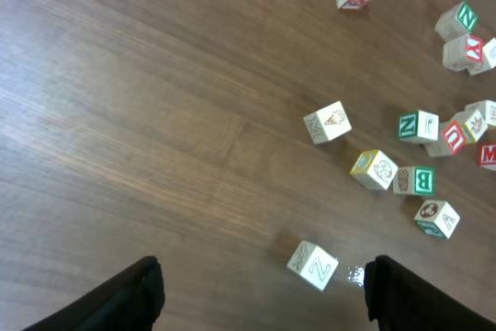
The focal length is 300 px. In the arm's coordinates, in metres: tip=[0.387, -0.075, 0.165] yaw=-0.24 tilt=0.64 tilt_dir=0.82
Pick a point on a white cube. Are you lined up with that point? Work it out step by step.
White cube: pixel (311, 263)
Going straight down, the gripper lands at: (196, 221)
Gap right in the image ≈ 0.097 m
Gap up in the image ≈ -0.036 m
Image right, in the arm's axes = (cos(yaw), sin(yaw)) = (cos(-0.24), sin(-0.24)) = (0.971, -0.238)
Image up, in the arm's axes = (-sin(yaw), cos(yaw)) = (0.238, 0.971)
Move = gap right × image right + gap up × image up = 0.097 × (0.971, -0.238) + (-0.036) × (0.238, 0.971) = (0.086, -0.058) m
Goal = tip + move = (0.387, -0.075) + (0.086, -0.058) = (0.473, -0.133) m
Length of the move = √(0.086² + (-0.058)²) = 0.104 m
Lined up (within 0.02 m)? 0.104 ≥ 0.02, so no
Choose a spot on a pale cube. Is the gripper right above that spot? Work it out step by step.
Pale cube: pixel (436, 219)
Going straight down, the gripper lands at: (196, 221)
Gap right in the image ≈ 0.250 m
Gap up in the image ≈ 0.000 m
Image right, in the arm's axes = (cos(yaw), sin(yaw)) = (cos(-0.24), sin(-0.24)) = (0.971, -0.238)
Image up, in the arm's axes = (-sin(yaw), cos(yaw)) = (0.238, 0.971)
Move = gap right × image right + gap up × image up = 0.250 × (0.971, -0.238) + 0.000 × (0.238, 0.971) = (0.243, -0.059) m
Goal = tip + move = (0.387, -0.075) + (0.243, -0.059) = (0.630, -0.134) m
Length of the move = √(0.243² + (-0.059)²) = 0.250 m
Lined up (within 0.02 m)? 0.250 ≥ 0.02, so no
